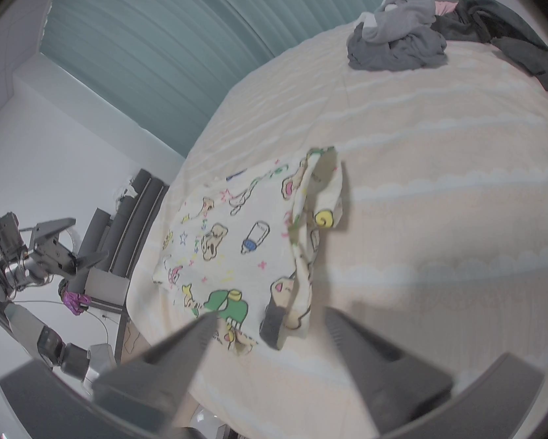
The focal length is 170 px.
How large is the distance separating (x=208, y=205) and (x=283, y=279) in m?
0.18

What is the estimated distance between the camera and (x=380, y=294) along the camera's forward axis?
109 millimetres

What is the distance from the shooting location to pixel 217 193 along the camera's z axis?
24.8 centimetres

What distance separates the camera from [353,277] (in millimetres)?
127

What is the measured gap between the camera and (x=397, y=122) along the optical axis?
165mm

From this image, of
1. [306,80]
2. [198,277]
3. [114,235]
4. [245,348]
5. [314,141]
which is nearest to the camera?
[245,348]

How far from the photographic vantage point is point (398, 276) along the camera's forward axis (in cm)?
10.8

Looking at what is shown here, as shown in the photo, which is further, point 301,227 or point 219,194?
point 219,194

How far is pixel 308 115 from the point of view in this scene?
277 millimetres

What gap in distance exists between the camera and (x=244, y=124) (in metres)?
0.45

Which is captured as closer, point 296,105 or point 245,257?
point 245,257

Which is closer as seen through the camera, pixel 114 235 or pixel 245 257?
pixel 245 257

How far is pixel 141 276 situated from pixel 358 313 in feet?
1.84

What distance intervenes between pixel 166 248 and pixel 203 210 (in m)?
0.11

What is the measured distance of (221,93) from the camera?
136.8 cm

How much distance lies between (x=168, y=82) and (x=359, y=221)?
199.9 cm

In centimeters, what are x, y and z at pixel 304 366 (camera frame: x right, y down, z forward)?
(2.6, 11.8, 10.9)

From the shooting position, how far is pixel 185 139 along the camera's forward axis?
186.4 centimetres

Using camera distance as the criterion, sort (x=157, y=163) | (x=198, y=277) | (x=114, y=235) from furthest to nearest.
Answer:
(x=157, y=163), (x=114, y=235), (x=198, y=277)

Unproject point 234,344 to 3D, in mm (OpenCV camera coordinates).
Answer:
(-38, 123, 140)

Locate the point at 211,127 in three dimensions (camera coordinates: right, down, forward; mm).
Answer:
(-285, -431, 710)

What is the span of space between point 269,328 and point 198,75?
187.4 centimetres

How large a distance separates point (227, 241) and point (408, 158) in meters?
0.21
